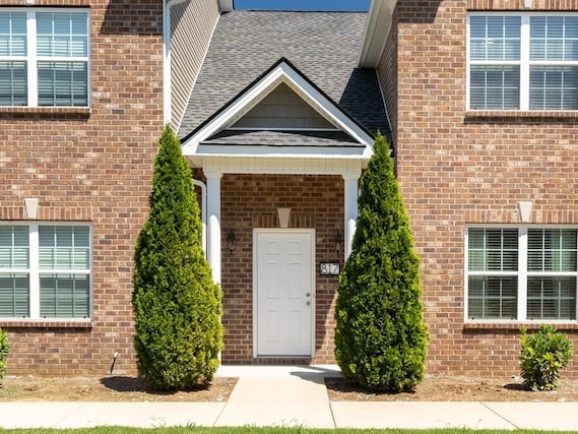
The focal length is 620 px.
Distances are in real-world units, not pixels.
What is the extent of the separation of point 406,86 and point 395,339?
407 centimetres

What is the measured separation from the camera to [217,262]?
9.76 m

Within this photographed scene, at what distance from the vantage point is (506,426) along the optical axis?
7005 millimetres

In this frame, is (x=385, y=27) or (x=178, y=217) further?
(x=385, y=27)

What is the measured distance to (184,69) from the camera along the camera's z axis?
1130cm

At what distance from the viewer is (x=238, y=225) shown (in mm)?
11107

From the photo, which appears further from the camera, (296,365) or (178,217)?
(296,365)

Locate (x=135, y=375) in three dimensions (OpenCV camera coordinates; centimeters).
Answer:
(-242, 250, 979)

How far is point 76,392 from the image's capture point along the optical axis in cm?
864

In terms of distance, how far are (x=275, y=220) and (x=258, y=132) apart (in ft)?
6.08

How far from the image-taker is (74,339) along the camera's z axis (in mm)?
9864

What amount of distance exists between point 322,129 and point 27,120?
15.4 ft

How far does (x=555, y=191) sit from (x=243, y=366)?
5.95 metres

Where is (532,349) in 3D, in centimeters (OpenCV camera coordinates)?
(350, 190, 889)

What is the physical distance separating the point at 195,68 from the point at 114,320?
5.35 m

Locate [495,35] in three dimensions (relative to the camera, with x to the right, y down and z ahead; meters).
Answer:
(3.31, -2.92, 9.93)

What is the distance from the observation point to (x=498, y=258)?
994 cm

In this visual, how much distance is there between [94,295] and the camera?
9854 millimetres

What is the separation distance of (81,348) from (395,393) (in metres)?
4.95

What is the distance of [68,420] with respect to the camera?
7.26 meters
